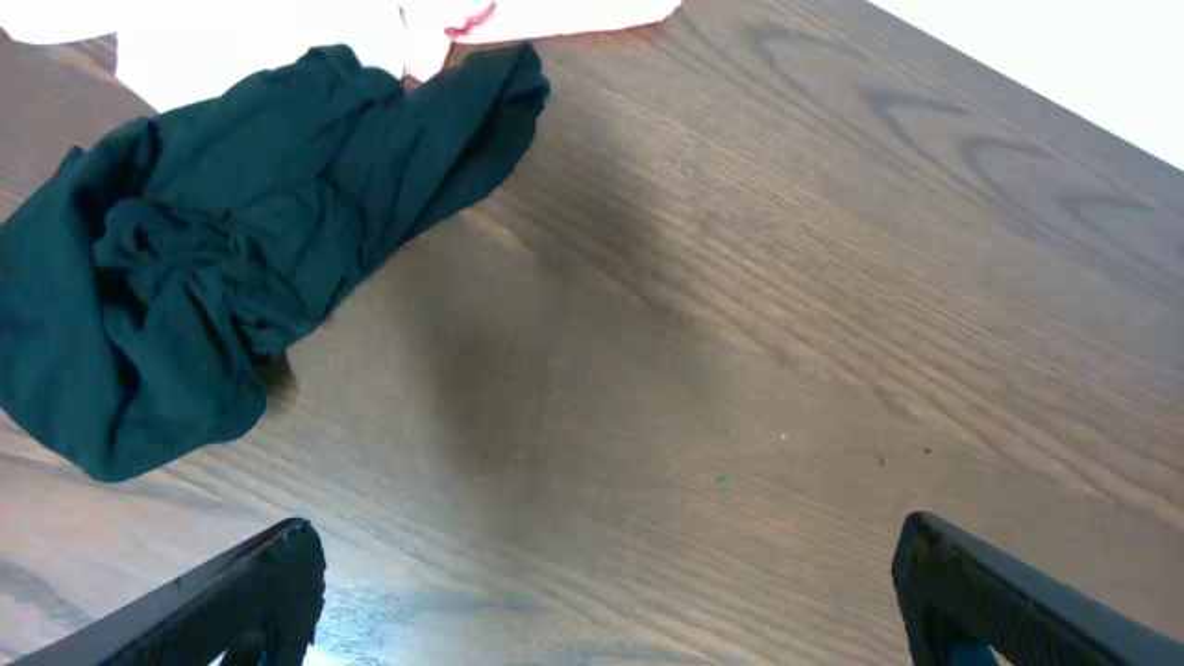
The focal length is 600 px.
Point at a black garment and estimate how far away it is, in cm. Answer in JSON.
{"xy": [204, 230], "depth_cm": 26.8}
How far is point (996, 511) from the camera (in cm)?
40.4
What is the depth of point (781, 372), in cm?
38.9
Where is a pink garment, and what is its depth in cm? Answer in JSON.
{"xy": [195, 45], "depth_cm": 33.3}
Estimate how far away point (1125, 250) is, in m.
0.514
